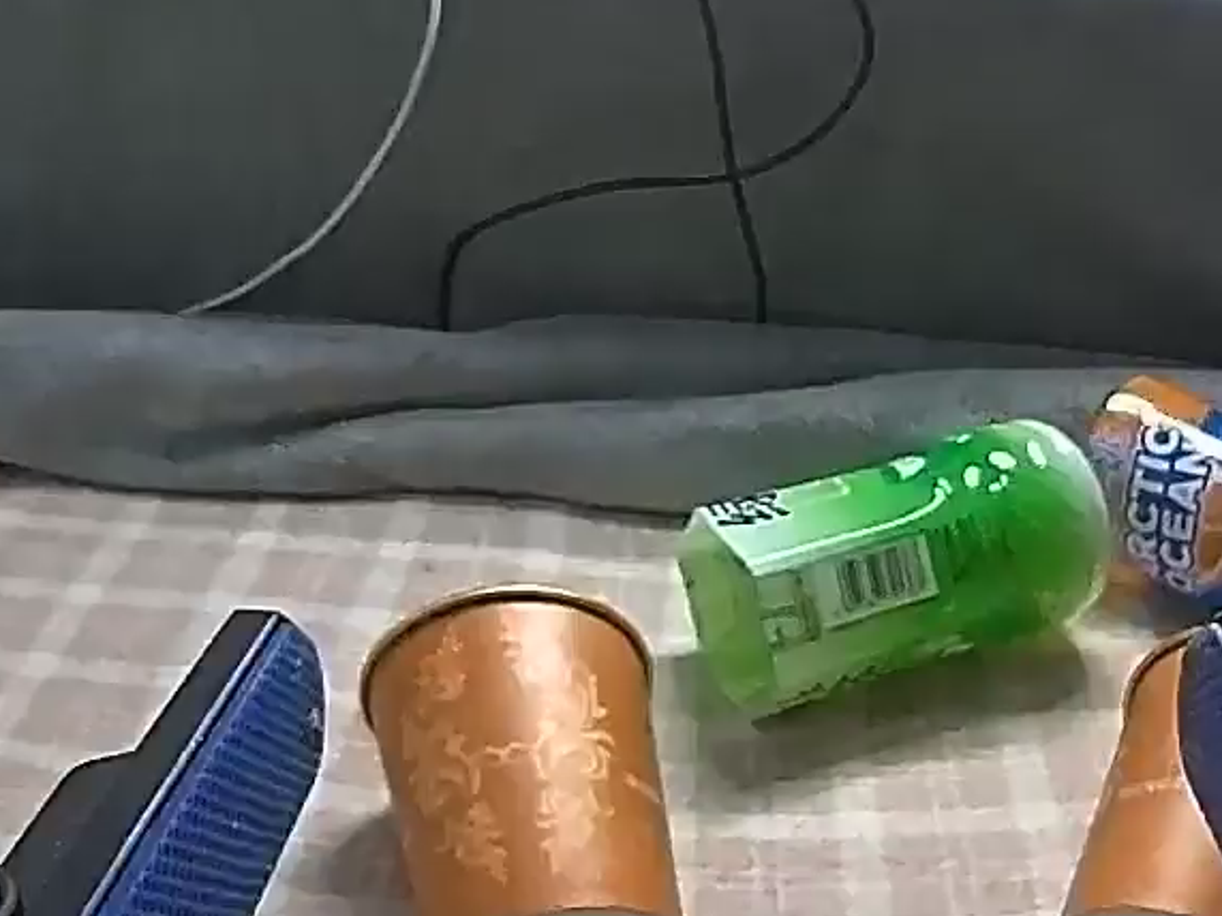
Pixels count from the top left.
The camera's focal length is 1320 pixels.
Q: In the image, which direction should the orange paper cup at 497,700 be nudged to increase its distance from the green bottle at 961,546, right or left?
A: left
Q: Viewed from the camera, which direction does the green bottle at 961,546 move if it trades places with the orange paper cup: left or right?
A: left
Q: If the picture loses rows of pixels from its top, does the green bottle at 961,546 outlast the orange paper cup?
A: no
